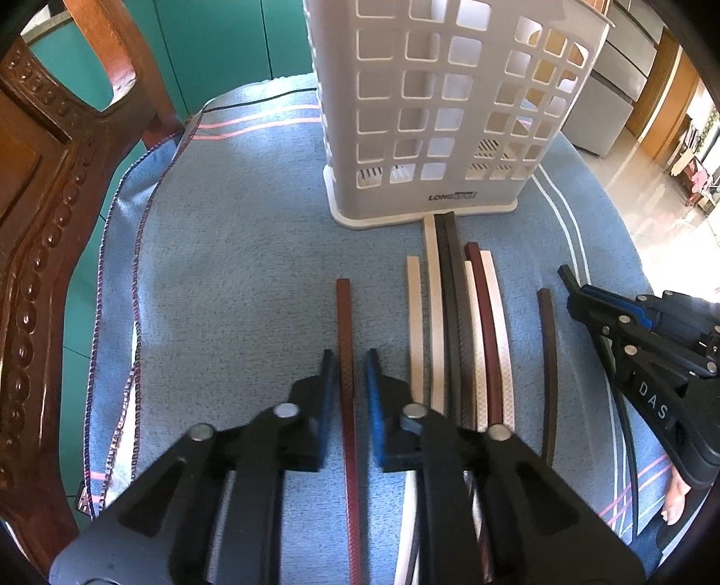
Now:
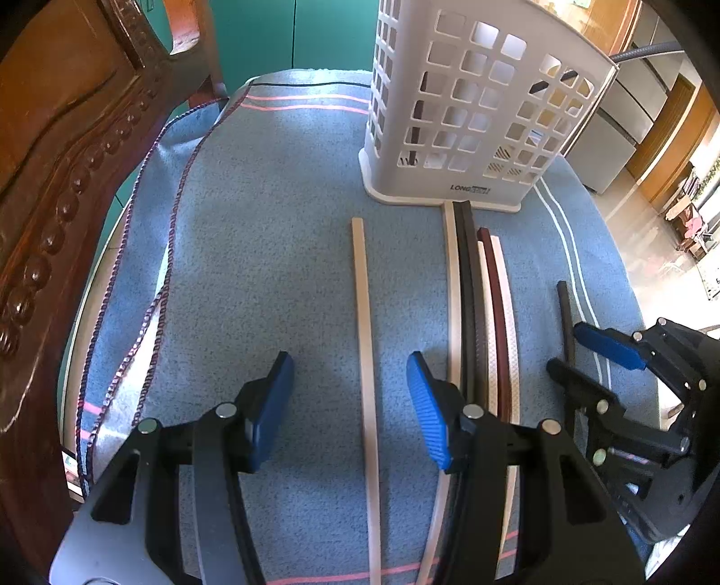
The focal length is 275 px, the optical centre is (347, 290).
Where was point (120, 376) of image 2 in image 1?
[115, 448]
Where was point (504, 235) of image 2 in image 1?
[498, 244]
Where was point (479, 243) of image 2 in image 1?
[467, 263]
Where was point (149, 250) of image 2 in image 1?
[124, 315]
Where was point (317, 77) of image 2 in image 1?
[271, 89]
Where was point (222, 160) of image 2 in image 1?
[176, 209]
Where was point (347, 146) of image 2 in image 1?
[310, 164]
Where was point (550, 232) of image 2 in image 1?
[553, 231]
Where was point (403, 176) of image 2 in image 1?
[369, 196]
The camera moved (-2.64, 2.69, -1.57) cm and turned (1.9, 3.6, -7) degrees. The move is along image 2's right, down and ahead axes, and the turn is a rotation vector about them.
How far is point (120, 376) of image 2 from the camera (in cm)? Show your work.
Same point in image 1: (115, 448)
Lens distortion: too large to triangulate
Depth ≈ 8.8 cm
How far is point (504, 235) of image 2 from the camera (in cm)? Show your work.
Same point in image 1: (498, 244)
Lens distortion: too large to triangulate
Depth ≈ 16.7 cm
